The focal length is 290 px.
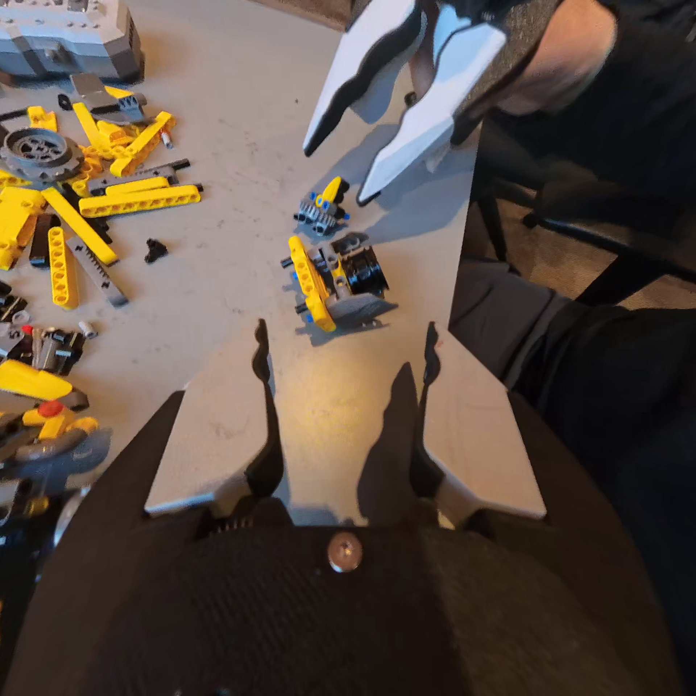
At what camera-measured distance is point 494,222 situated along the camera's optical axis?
3.157ft

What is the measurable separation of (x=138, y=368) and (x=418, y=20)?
251 millimetres

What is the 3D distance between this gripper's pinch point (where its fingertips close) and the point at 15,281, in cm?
20.0

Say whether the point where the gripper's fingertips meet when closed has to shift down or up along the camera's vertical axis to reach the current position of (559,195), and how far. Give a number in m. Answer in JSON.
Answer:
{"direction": "up", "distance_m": 0.156}

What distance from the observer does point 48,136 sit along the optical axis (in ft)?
0.62

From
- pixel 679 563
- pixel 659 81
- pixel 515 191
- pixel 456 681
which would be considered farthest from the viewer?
pixel 515 191

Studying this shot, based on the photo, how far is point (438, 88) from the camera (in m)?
0.16

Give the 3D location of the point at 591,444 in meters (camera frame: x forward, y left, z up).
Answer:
(0.200, -0.167, -0.066)

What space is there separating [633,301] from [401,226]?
4.596 ft

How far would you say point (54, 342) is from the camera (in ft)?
0.52

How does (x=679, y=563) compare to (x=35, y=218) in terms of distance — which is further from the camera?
(x=35, y=218)

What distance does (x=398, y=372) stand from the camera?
0.608 ft

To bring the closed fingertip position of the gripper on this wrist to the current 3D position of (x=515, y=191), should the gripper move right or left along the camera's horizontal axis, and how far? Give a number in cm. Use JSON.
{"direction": "right", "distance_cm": 58.7}

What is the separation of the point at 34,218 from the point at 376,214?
0.23m

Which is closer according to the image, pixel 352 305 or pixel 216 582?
pixel 216 582

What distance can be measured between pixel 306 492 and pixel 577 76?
0.32 m

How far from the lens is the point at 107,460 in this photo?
14.8 cm

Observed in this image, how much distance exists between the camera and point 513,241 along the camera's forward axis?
1156 millimetres

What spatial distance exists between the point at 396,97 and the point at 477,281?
20.3 cm

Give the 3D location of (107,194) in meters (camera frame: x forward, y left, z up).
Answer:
(0.196, 0.161, 0.103)

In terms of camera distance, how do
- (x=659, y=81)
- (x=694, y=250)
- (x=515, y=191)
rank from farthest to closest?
1. (x=515, y=191)
2. (x=694, y=250)
3. (x=659, y=81)

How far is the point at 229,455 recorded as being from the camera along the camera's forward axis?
7.0 centimetres

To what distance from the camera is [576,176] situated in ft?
2.19

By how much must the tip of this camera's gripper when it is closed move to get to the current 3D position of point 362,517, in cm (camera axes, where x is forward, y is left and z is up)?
(0.2, -0.8, -10.4)

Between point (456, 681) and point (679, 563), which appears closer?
point (456, 681)

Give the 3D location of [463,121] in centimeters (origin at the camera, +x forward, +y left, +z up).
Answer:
(16.2, -6.4, 12.6)
